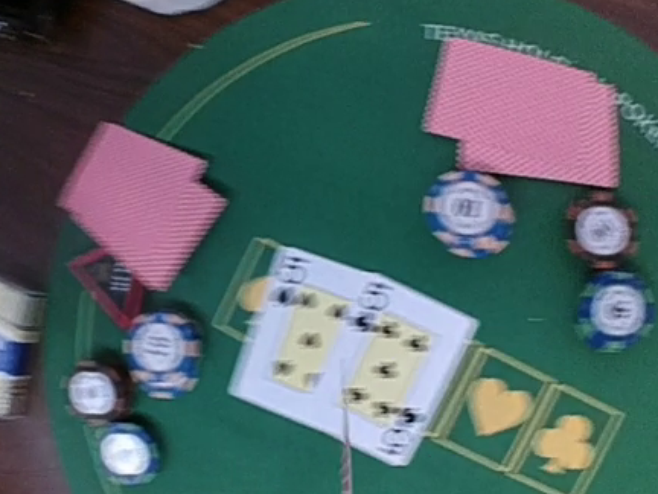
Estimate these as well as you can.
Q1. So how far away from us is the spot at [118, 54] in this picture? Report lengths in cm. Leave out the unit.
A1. 33.2

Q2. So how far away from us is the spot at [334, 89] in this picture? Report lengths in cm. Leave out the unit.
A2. 29.5

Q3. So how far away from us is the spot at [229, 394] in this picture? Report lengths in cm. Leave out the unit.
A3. 28.1

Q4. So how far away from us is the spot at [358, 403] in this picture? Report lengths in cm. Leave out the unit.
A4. 26.7

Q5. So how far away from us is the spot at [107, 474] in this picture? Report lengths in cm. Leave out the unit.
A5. 28.8

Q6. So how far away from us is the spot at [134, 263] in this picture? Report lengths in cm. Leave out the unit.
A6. 28.8

